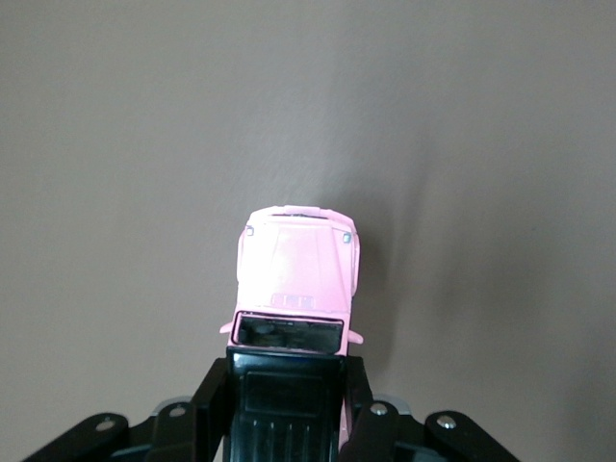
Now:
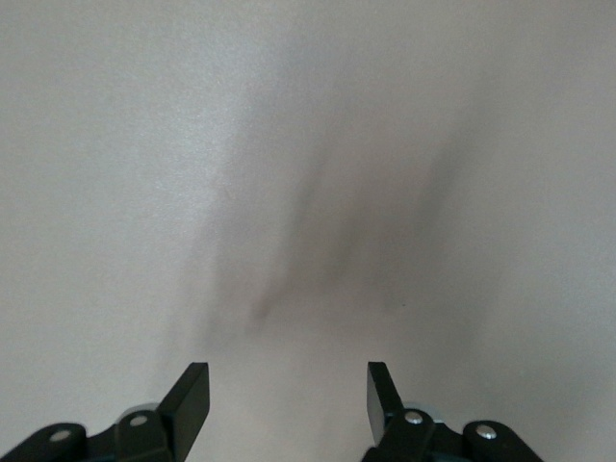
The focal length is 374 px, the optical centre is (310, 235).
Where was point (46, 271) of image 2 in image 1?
[228, 242]
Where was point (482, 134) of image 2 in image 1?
[580, 58]
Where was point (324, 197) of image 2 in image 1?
[442, 143]
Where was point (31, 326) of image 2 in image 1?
[220, 289]
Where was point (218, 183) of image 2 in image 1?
[352, 148]
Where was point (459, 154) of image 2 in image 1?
[560, 81]
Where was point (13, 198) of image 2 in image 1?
[204, 188]
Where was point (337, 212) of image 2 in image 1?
[456, 153]
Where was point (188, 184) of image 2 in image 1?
[328, 153]
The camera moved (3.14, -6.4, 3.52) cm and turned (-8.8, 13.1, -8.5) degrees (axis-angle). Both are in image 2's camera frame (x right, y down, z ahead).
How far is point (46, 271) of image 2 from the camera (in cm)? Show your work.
Same point in image 1: (228, 242)
Lens distortion: small
Corrected for the turn = (228, 242) rotated by (8.8, -13.1, 8.5) degrees = (135, 162)
Disparity in y = 162 − 271 = -109 px
Pixels from centre = 162 − 235 = -73 px
Depth = (focal length × move down − pixels from centre × move ahead) ÷ disparity = (374 × (-6.4) − (-73) × 3.52) ÷ (-109) = (-2393.6 − (-256.96)) ÷ (-109) = -2136.64 ÷ (-109) = 19.6 cm
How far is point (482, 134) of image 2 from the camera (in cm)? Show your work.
Same point in image 1: (580, 58)
Lens distortion: small
Corrected for the turn = (580, 58) rotated by (8.8, -13.1, 8.5) degrees = (506, 47)
Disparity in y = 47 − 134 = -87 px
Pixels from centre = 47 − 235 = -188 px
Depth = (focal length × move down − pixels from centre × move ahead) ÷ disparity = (374 × (-6.4) − (-188) × 3.52) ÷ (-87) = (-2393.6 − (-661.76)) ÷ (-87) = -1731.84 ÷ (-87) = 19.9 cm
